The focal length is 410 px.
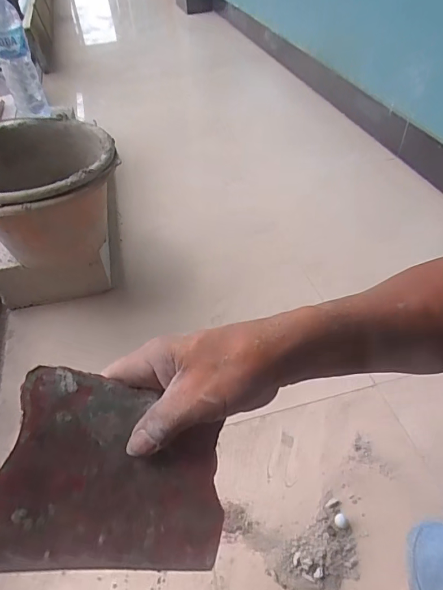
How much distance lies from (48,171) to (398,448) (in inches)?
27.14

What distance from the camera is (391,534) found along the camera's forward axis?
0.492 meters

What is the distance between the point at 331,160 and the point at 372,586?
36.14 inches

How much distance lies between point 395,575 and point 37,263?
0.643 m

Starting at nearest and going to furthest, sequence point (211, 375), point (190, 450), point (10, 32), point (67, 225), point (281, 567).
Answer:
point (211, 375), point (190, 450), point (281, 567), point (67, 225), point (10, 32)

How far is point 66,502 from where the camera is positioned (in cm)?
26.9

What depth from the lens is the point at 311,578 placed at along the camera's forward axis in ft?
1.501

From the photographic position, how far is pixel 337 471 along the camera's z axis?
0.543m

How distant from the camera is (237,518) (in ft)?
1.664

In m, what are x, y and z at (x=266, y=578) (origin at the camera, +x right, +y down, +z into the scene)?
(0.050, 0.313, 0.465)

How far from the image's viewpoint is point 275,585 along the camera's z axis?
1.512 feet

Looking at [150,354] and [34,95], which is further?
[34,95]

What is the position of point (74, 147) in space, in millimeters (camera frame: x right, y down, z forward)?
(-249, -251, 689)

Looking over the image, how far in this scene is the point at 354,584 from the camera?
0.459 metres

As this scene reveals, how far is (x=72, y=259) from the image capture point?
68.5cm

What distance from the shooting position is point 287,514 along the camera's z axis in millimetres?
509

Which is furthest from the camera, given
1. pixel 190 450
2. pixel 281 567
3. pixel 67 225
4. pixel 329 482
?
pixel 67 225

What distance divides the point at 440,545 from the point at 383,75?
41.53 inches

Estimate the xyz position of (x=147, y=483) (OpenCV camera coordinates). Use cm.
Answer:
(-5.1, 13.0, 28.7)

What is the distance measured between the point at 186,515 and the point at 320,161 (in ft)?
3.168

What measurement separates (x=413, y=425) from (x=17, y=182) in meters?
0.729

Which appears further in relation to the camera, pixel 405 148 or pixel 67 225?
pixel 405 148

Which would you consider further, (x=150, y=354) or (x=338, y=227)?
(x=338, y=227)
